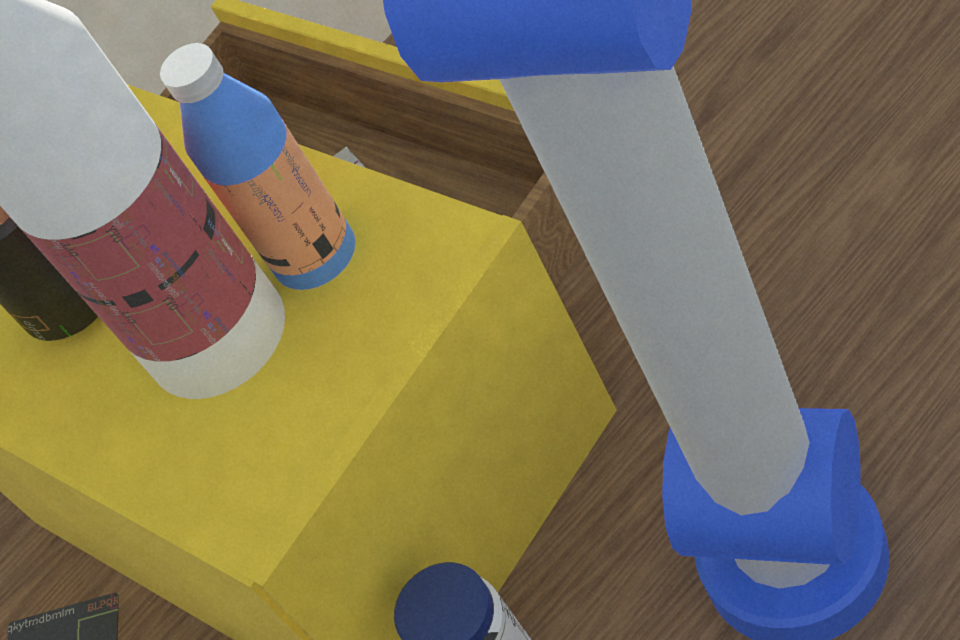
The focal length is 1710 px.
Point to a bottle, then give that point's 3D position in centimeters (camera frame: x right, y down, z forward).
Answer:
(258,171), at (-11.9, -8.0, 92.0)

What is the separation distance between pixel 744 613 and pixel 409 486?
0.681 feet

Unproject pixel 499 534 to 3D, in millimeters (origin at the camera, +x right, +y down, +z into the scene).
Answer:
(12, 134, 1066)

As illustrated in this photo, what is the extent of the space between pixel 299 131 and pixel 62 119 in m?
0.421

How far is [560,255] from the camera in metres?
1.061

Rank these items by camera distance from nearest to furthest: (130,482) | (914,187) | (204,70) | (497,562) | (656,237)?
(656,237)
(204,70)
(130,482)
(497,562)
(914,187)

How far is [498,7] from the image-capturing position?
597 mm

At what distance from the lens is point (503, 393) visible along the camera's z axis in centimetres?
101.8

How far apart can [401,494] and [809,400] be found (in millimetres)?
288

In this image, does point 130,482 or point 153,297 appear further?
point 130,482

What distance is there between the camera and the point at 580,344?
3.515 ft

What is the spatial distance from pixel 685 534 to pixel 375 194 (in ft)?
0.904

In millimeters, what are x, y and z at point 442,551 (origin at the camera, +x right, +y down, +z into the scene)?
(-22, 138, 1020)

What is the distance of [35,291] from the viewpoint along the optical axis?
0.999 m

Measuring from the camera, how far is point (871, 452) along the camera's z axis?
105.7cm

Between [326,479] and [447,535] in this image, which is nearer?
[326,479]

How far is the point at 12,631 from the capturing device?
1.196m

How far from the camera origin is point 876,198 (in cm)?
116.4
